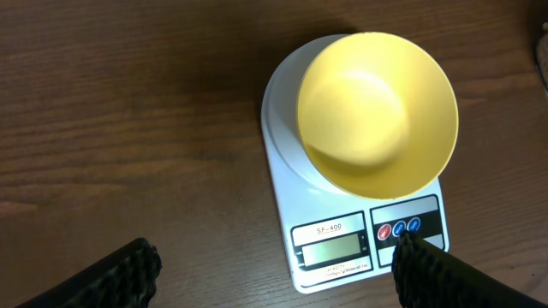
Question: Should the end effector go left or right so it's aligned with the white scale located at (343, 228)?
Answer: right

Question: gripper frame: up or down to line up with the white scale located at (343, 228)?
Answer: down

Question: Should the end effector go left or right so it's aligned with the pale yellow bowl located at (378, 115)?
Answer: right

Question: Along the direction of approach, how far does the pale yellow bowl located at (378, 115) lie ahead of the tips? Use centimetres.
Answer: 16

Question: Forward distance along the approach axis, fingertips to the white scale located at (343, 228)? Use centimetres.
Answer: 12

